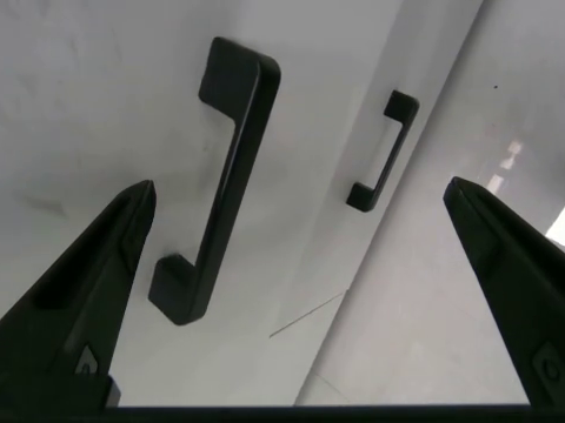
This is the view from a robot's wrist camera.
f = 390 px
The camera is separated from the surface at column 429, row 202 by 48.8 centimetres.
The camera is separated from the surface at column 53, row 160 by 11.0 centimetres.
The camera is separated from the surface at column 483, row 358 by 46.4 centimetres.
